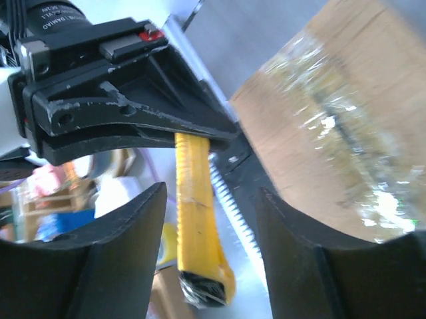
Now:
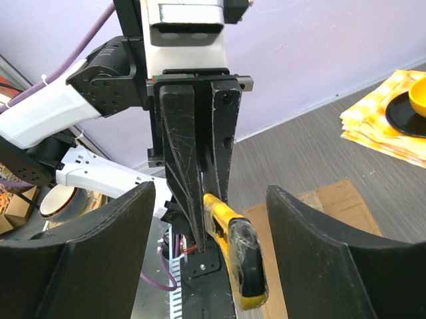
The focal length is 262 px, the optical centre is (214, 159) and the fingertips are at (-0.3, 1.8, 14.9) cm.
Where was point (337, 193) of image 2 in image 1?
[338, 15]
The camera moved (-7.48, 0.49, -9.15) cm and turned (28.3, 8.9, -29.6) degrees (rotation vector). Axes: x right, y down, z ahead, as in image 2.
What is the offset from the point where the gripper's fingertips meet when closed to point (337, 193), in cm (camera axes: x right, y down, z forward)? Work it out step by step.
Same point in image 1: (338, 15)
Lens distortion: small
With the camera's turn undone = (338, 15) rotated by (-28.3, -8.9, 29.6) degrees = (301, 213)
Parallax in x = 301 − 337 = -36 px
Pixels from centre = 301 − 214 = 87 px
Depth = (focal length × move right − pixels from centre × move ahead) ÷ parallax = (262 × (-7.48) − 87 × (-9.15)) ÷ (-36) = (-1959.76 − (-796.05)) ÷ (-36) = -1163.71 ÷ (-36) = 32.3 cm
Right of the camera ≈ 15.4 cm
Down from the camera ≈ 4.3 cm
Offset = (right, down, depth) − fingertips = (15.4, 4.3, 32.3) − (-0.3, 1.8, 14.9) = (15.7, 2.5, 17.4) cm
Would closing now pinch that exact spot? no
